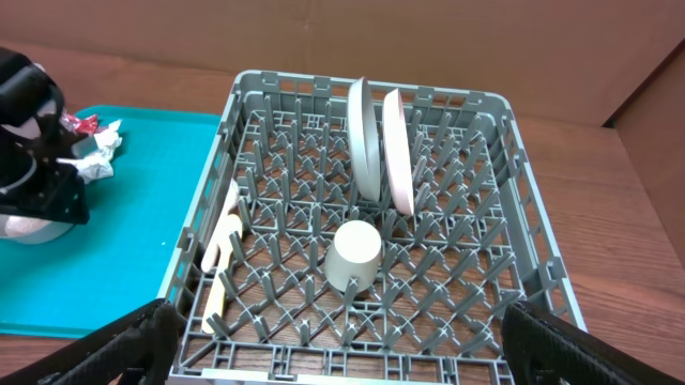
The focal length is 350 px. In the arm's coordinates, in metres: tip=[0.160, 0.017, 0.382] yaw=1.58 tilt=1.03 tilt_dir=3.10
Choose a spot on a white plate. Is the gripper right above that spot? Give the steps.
White plate: at (362, 133)
Going straight down, the gripper lands: below the picture
Error right in the picture: about 0.044 m
Error up in the picture: about 0.278 m
Picture right, in the arm's axes = (cos(yaw), sin(yaw)) = (cos(1.58), sin(1.58)) = (-0.009, 1.000)
Picture up, in the arm's axes = (-sin(yaw), cos(yaw)) = (-1.000, -0.009)
Move = error right * picture right + error up * picture up = 0.044 * (-0.009, 1.000) + 0.278 * (-1.000, -0.009) = (-0.278, 0.041) m
Goal = tip + move = (0.160, 0.017) + (-0.278, 0.041) = (-0.118, 0.058) m
Distance to move = sqrt((-0.278)^2 + 0.041^2) = 0.281 m
Lined up (within 0.02 m)? 0.281 >= 0.02, so no
